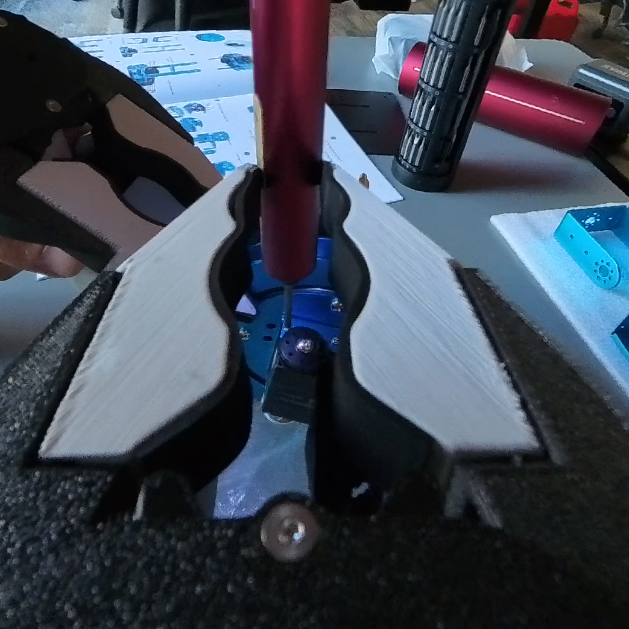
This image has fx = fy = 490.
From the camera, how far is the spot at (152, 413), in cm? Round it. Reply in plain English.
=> The spot at (152, 413) sits 7 cm from the camera.
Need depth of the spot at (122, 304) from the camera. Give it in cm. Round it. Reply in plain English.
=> In camera coordinates, the spot at (122, 304) has a depth of 9 cm.
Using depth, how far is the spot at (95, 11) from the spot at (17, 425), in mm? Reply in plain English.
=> The 3D distance between the spot at (95, 11) and the spot at (17, 425) comes to 3160 mm.
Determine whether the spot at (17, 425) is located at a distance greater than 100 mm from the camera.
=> Nope
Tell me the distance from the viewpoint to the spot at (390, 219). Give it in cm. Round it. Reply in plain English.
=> The range from the camera to the spot at (390, 219) is 11 cm.
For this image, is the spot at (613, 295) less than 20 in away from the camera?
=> Yep
